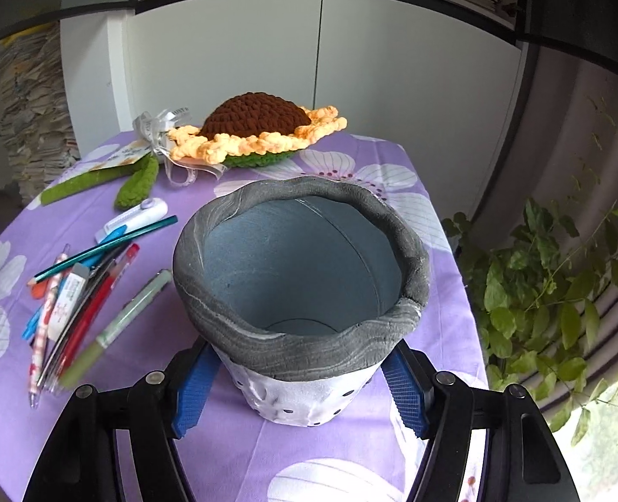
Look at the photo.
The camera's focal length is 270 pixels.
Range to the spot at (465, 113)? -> roughly 54.2 centimetres
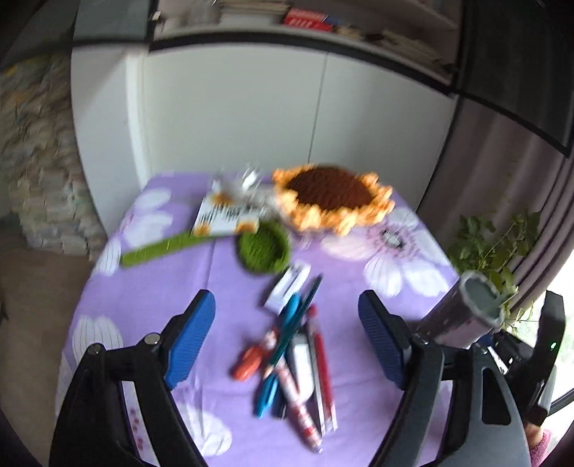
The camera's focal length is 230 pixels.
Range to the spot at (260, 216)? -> roughly 31.2 centimetres
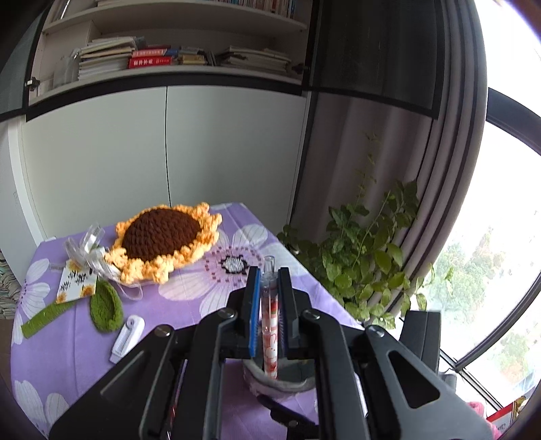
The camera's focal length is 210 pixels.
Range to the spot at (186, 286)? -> roughly 29.1 centimetres
